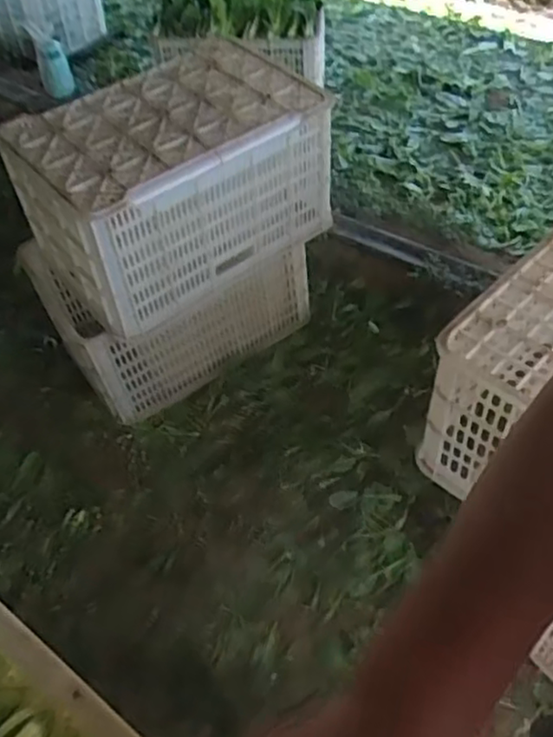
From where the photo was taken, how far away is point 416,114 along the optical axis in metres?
2.527

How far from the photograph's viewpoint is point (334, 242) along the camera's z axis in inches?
73.86

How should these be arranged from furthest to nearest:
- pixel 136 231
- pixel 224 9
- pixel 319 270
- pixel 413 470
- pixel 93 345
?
pixel 224 9, pixel 319 270, pixel 93 345, pixel 413 470, pixel 136 231

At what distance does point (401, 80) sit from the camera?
2.642m

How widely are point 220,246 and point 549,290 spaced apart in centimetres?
67.7

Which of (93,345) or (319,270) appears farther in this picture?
(319,270)

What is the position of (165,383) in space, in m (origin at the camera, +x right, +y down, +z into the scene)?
(-0.274, 0.037, 1.708)

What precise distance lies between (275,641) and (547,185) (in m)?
1.717

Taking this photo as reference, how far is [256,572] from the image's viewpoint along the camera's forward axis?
1365 millimetres

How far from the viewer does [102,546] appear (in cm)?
129.0

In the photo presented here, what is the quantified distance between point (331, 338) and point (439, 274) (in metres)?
0.334

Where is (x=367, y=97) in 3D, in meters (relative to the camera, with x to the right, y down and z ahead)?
(0.344, -1.020, 2.587)

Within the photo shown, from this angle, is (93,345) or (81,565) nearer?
(81,565)

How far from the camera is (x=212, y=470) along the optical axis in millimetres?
1472

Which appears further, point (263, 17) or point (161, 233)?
point (263, 17)

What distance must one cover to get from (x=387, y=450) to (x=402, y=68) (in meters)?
1.779

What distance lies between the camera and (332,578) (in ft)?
4.554

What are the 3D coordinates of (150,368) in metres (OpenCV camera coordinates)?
(-0.303, 0.001, 1.667)

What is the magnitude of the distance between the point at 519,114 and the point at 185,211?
1779 mm

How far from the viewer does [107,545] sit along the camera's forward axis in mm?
1292

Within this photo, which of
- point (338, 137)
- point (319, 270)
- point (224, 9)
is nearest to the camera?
point (319, 270)

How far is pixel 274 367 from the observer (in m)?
1.743

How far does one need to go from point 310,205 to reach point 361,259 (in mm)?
352
